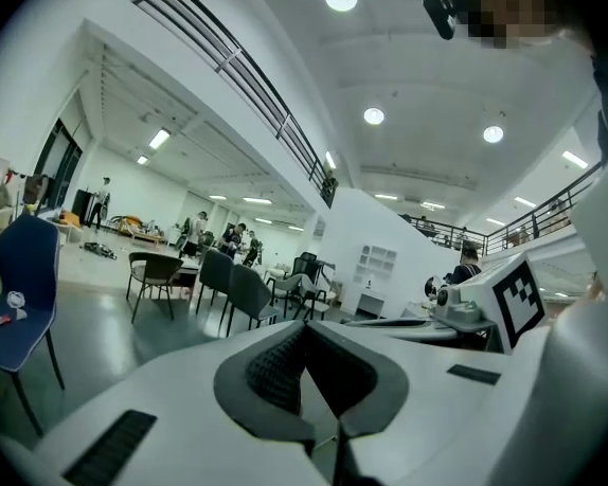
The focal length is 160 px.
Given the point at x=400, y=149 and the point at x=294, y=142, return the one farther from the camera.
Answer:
the point at x=400, y=149
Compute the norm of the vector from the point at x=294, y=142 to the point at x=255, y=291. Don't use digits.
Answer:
three hundred fifty centimetres
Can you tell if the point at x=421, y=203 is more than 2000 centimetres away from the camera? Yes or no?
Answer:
no
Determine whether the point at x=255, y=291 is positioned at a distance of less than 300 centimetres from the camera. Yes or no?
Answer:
yes
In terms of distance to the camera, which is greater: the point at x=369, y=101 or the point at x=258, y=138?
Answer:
the point at x=369, y=101
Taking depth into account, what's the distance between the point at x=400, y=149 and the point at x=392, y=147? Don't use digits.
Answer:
thirty-six centimetres
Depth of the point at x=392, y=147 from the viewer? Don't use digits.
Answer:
five hundred fifty-four centimetres
